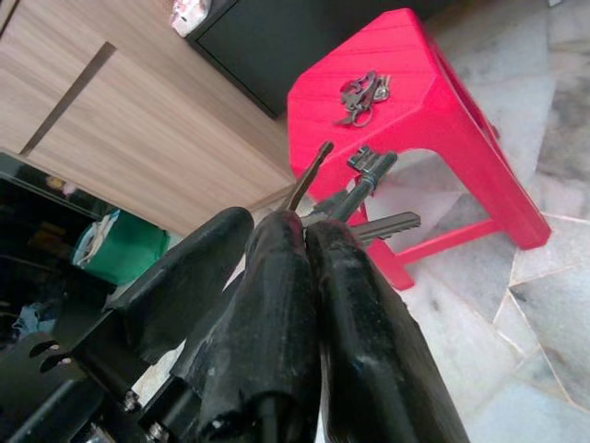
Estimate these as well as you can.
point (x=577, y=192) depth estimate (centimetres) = 73.8
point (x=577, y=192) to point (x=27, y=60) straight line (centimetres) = 125.9
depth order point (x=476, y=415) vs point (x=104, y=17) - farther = point (x=104, y=17)
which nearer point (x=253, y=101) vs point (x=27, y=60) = point (x=27, y=60)
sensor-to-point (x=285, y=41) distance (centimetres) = 96.0
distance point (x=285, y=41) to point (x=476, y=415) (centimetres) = 94.9
